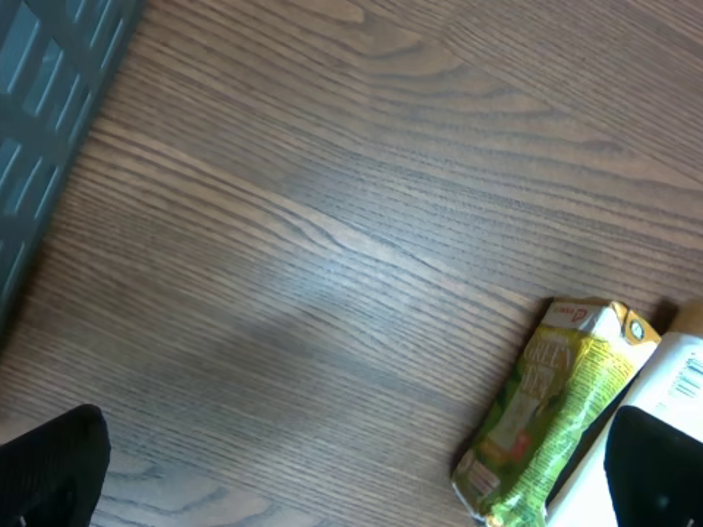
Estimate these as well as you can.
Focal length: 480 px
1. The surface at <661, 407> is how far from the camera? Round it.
approx. 0.27 metres
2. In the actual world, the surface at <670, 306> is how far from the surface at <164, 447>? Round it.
approx. 0.33 metres
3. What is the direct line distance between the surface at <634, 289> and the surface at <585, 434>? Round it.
approx. 0.11 metres
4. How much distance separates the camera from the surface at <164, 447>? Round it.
approx. 0.26 metres
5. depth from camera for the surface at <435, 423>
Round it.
approx. 0.28 metres
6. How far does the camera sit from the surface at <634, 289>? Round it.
approx. 0.31 metres
